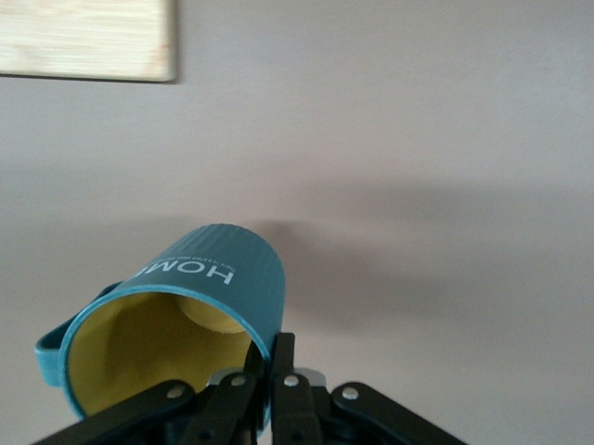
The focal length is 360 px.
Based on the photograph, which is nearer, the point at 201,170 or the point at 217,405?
the point at 217,405

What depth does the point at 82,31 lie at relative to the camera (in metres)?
0.250

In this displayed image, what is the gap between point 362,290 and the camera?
0.308 meters

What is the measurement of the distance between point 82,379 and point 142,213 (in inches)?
6.85

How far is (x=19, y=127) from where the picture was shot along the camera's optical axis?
0.916ft

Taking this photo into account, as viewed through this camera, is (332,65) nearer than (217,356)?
No

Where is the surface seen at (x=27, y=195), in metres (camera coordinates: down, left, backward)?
(-0.024, 0.224, -0.293)

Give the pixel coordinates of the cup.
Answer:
[200,301]

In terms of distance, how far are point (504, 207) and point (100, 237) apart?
334 mm

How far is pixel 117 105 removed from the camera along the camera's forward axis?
0.897ft

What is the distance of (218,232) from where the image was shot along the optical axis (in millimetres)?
174

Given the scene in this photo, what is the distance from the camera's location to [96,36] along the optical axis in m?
0.251

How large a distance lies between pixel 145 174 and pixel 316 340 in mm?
203

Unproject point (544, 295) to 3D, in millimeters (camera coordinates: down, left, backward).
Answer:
(61, -211, -306)

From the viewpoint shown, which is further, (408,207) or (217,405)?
(408,207)

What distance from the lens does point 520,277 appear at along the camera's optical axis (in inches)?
11.91

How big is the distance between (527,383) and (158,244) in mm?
355

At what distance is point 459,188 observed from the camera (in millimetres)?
285
